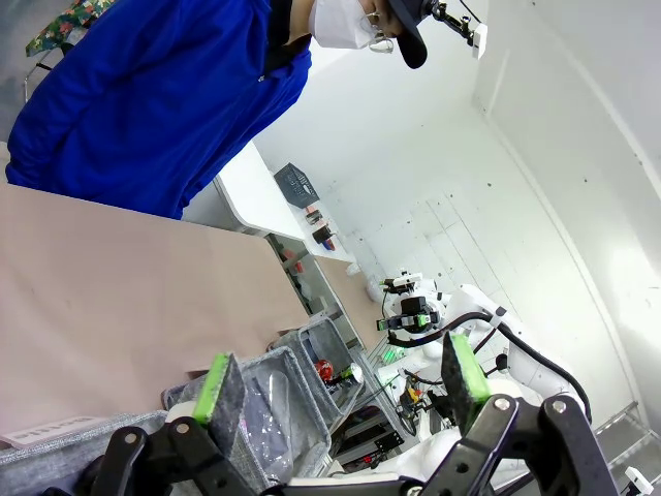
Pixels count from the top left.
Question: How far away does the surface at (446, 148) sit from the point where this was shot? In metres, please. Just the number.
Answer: 3.41

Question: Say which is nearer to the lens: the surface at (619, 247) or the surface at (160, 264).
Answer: surface at (160, 264)

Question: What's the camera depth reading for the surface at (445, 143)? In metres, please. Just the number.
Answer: 3.41

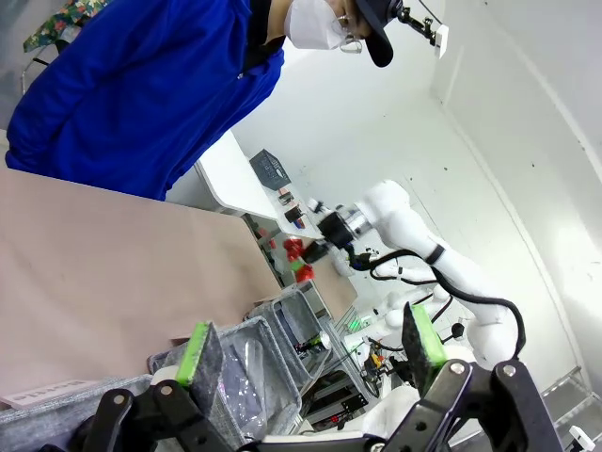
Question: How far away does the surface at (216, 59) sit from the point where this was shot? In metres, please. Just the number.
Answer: 0.54

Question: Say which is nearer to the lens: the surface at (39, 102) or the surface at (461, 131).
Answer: surface at (39, 102)

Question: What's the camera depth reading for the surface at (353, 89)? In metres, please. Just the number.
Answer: 2.85

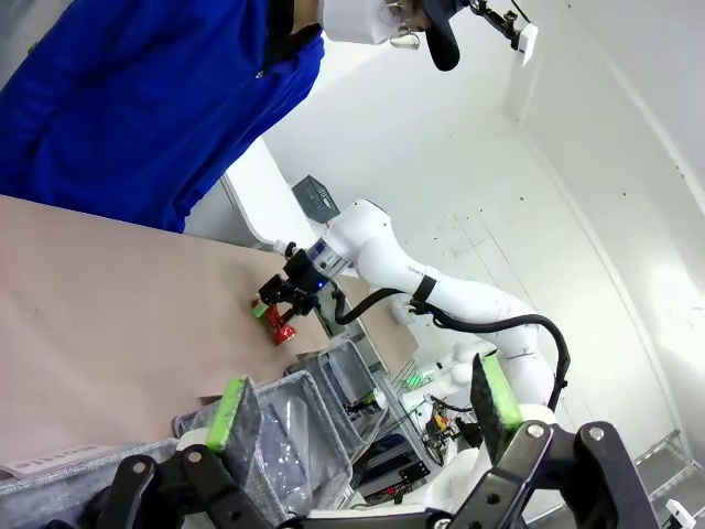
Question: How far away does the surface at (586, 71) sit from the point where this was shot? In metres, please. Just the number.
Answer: 1.80

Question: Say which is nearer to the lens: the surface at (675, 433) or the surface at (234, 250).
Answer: surface at (234, 250)

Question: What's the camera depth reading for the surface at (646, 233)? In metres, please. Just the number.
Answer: 2.20

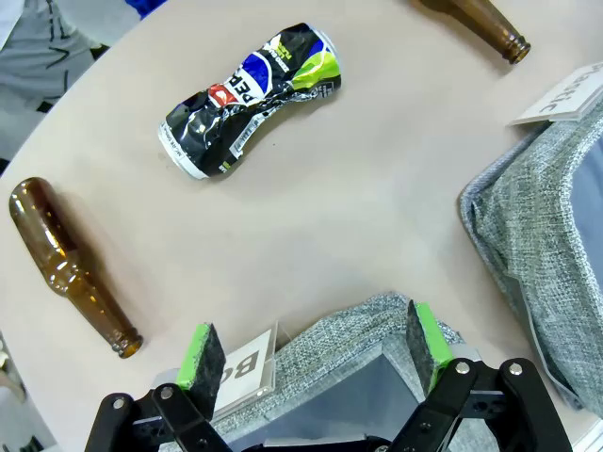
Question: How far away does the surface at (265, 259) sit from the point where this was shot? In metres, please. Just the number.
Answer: 0.25

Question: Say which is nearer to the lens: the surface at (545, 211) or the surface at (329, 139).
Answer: surface at (545, 211)

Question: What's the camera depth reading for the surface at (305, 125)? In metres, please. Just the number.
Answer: 0.25

